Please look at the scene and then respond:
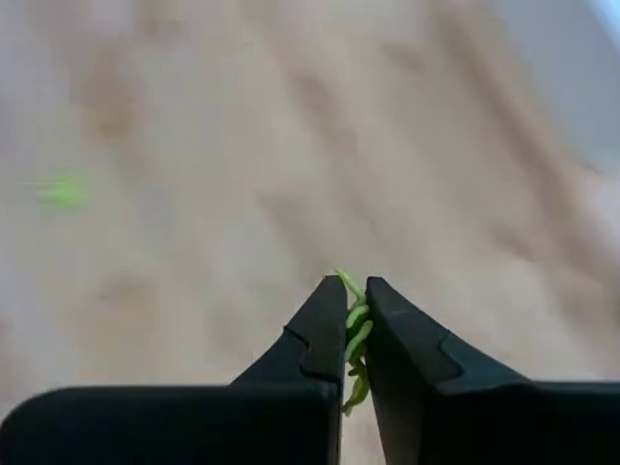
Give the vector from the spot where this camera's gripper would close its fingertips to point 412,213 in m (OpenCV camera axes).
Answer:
(0.053, -0.031, 0.164)

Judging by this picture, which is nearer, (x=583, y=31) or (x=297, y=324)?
(x=297, y=324)

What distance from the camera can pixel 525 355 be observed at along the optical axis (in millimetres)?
262

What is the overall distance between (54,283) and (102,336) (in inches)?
1.75

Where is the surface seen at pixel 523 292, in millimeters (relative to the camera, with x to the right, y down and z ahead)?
(139, 39, 267)

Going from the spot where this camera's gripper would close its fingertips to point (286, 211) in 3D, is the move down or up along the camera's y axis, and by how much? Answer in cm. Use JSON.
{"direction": "up", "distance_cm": 3.2}

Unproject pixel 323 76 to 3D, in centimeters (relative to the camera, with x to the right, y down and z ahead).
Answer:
(0.9, -10.6, 28.5)

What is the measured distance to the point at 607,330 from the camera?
265 mm

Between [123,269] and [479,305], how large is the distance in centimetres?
22.6

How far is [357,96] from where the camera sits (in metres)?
0.28

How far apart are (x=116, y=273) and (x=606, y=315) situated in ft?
1.03

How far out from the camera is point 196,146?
27.6 centimetres

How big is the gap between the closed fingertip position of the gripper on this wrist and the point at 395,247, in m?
0.17

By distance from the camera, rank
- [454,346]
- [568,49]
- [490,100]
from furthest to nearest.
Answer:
[490,100], [568,49], [454,346]

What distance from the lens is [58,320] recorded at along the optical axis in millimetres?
260

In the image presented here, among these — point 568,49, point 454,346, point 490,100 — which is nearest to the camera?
point 454,346

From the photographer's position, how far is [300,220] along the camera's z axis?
271 mm

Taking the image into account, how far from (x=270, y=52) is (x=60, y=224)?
6.93 inches

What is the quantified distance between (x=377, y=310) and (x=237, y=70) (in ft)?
0.80

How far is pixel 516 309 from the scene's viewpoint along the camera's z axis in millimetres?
266

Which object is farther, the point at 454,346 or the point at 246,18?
the point at 246,18

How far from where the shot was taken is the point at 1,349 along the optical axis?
0.842 feet

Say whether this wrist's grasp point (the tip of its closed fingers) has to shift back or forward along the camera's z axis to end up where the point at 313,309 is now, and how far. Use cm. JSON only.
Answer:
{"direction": "back", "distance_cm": 2.3}

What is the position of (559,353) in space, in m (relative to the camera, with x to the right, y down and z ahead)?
(0.160, 0.077, 0.262)

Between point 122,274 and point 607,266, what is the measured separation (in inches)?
12.37

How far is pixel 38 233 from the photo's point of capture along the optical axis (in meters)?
0.27

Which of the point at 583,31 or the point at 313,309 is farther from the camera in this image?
the point at 583,31
